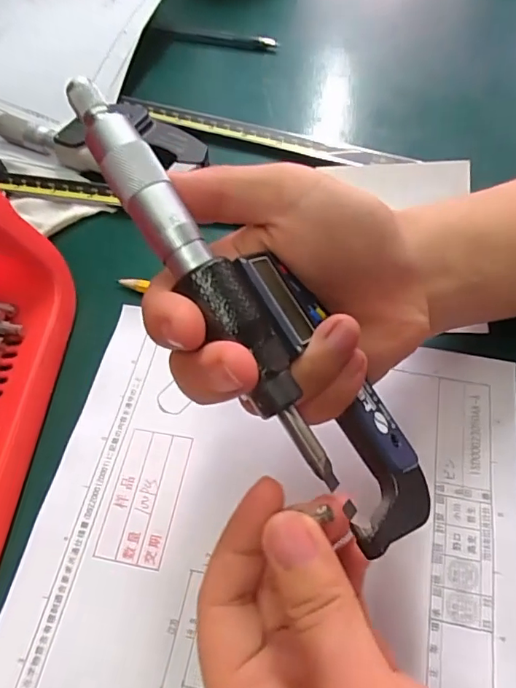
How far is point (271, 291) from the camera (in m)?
0.16
